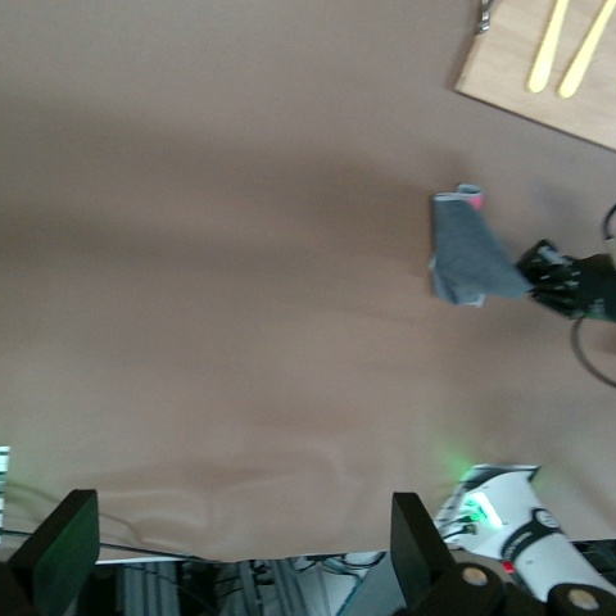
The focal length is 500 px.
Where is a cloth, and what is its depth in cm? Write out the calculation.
Position in the image: (467, 252)
Edges: (434, 196), (486, 295)
Apparent size = √((486 - 434)² + (295 - 196)²) = 112 px
Physical size ≈ 15.2 cm
Depth = focal length × physical size / apparent size = 500 × 15.2 / 112 = 67.9 cm
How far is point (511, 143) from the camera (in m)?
0.628
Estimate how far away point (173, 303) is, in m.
0.619
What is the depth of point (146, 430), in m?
0.715
